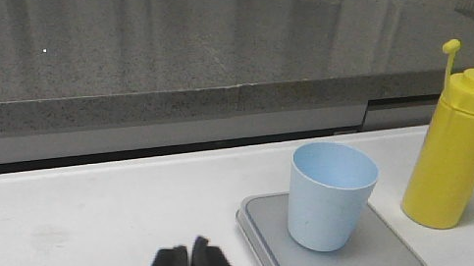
(1) What does the cup measure across?
Solution: Approx. 6.4cm.
(2) The cup — real length?
Solution: Approx. 9.9cm.
